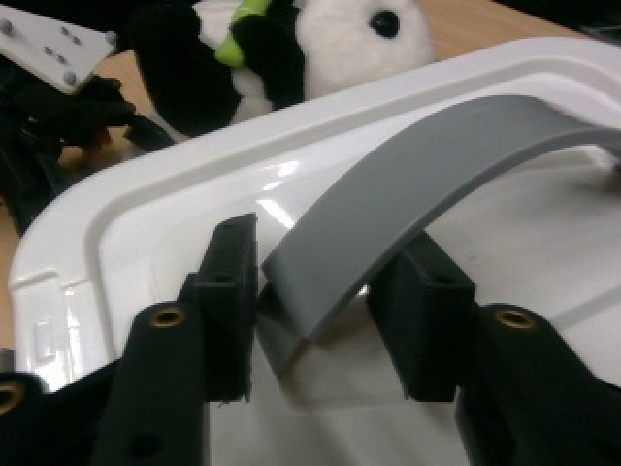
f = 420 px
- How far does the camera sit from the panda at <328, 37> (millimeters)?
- 281mm
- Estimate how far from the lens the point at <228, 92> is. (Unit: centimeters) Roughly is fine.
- 28cm
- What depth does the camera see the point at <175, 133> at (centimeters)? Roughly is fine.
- 32cm
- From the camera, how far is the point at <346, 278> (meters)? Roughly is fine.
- 0.08m
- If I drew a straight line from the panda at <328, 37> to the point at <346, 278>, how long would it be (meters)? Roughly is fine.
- 0.24m
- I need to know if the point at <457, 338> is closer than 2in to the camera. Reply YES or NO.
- NO
